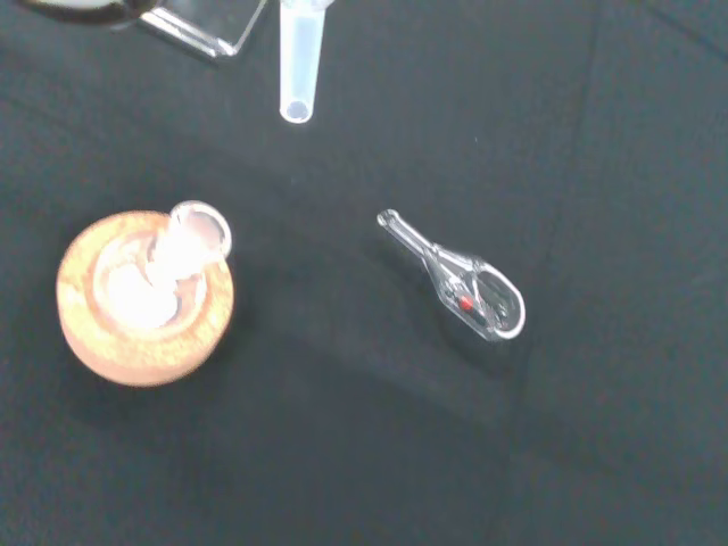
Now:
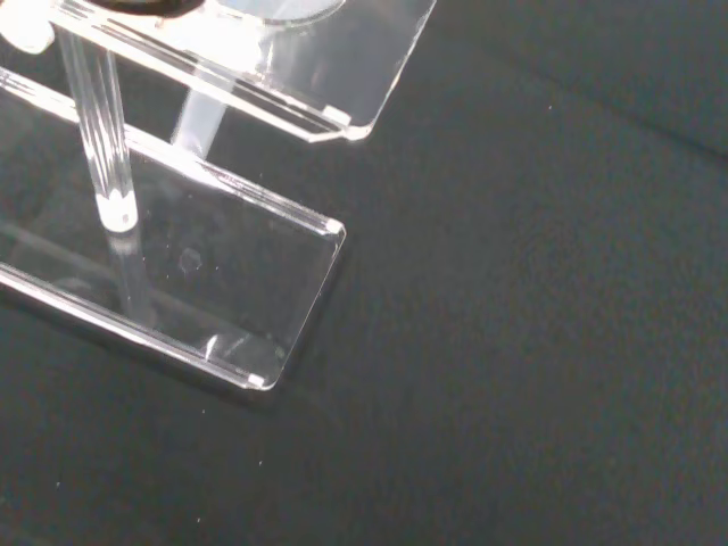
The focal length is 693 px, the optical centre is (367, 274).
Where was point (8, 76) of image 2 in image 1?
out of view
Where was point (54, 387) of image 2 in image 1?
[73, 32]
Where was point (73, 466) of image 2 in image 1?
[92, 84]
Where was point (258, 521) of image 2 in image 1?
[230, 137]
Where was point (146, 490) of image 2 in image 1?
[147, 106]
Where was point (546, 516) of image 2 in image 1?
[431, 163]
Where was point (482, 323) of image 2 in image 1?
[390, 41]
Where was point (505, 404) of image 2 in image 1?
[405, 94]
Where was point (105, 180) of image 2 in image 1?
out of view
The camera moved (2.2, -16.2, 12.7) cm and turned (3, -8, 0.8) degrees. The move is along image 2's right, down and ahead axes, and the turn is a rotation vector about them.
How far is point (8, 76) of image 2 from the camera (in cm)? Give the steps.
Same point in image 1: out of view, so can't triangulate
Depth by eye ≈ 35.1 cm
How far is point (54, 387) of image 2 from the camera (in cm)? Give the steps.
Same point in image 1: (73, 32)
Lens distortion: small
Corrected for the turn = (73, 32) rotated by (-3, 8, -0.8) degrees = (182, 85)
Parallax in y = 85 − 387 = -302 px
Pixels from centre = 85 − 274 = -189 px
Depth = (focal length × move down − pixels from centre × move ahead) / parallax = (693 × (-16.2) − (-189) × 12.7) / (-302) = (-11226.6 − (-2400.3)) / (-302) = -8826.3 / (-302) = 29.2 cm
